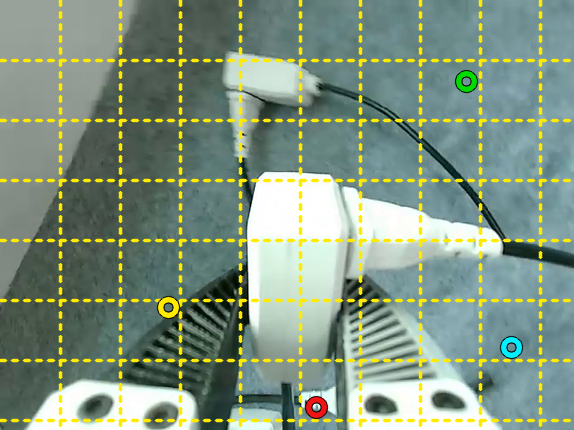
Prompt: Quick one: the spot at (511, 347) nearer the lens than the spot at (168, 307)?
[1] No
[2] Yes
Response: 2

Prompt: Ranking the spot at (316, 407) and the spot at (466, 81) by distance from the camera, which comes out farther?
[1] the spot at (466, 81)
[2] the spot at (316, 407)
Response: 2

